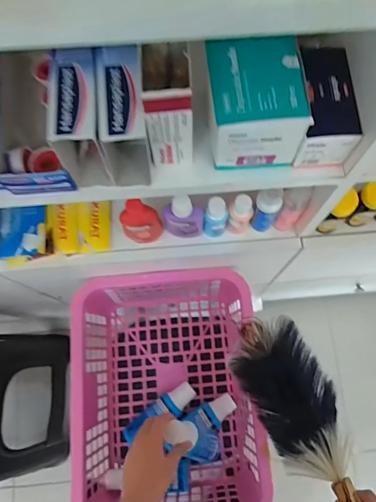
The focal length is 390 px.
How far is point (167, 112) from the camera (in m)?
0.34
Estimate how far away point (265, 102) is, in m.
0.35
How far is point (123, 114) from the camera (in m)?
0.36
